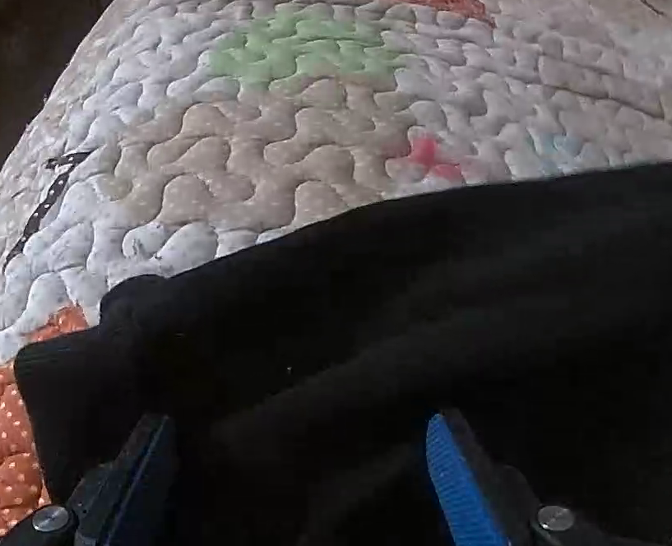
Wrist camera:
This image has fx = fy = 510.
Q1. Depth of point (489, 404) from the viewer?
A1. 12.4 cm

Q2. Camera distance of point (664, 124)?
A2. 26.1 cm

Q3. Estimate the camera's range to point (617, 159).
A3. 23.5 cm

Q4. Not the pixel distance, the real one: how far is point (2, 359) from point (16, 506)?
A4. 5.2 cm

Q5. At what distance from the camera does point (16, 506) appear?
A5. 11.2 cm

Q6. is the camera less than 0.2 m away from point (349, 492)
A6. yes

